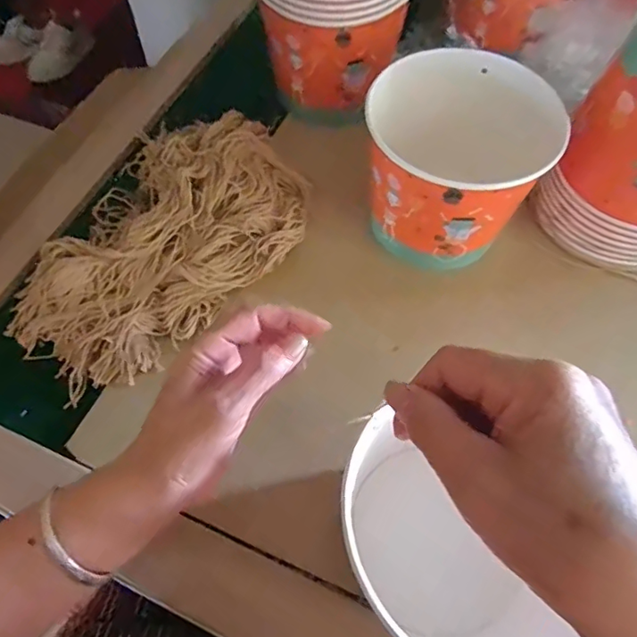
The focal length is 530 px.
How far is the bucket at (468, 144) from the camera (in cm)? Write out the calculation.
Endpoints: (453, 47), (453, 269)
True size ~ 20.3 cm
Size in the image = 269 - 47 = 222 px
Depth = focal length * true size / size in the image = 530 * 20.3 / 222 = 48.5 cm
